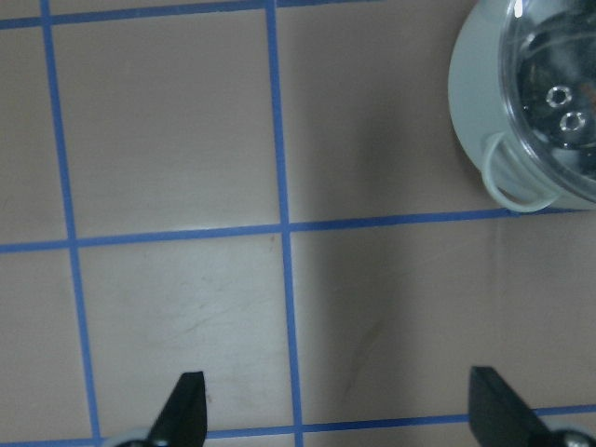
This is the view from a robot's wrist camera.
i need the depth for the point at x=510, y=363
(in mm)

Roughly 498 millimeters

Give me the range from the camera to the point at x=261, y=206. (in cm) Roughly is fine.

Roughly 48 centimeters

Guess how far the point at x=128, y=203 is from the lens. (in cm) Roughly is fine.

Roughly 48 centimeters

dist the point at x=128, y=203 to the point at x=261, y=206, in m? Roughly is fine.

Roughly 0.15 meters

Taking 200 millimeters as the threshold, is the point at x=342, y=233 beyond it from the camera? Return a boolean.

True

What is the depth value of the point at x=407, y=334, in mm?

Roughly 494 millimeters

